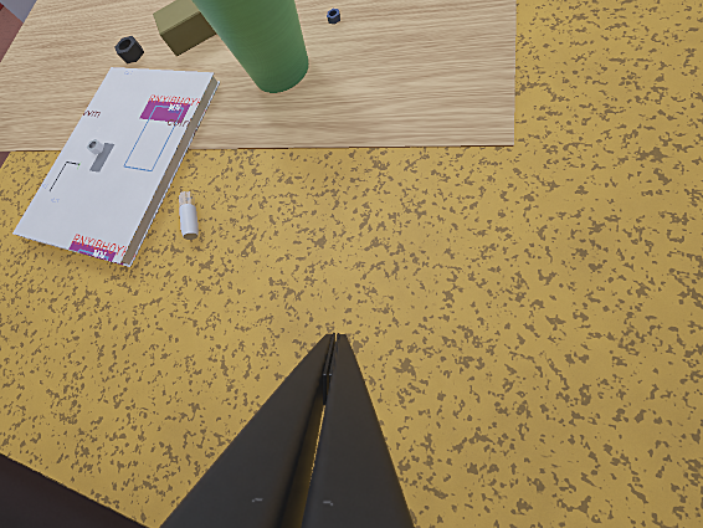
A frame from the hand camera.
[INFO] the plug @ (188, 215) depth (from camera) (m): 0.296
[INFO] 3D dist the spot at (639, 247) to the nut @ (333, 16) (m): 0.346
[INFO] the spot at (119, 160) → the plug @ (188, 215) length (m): 0.115
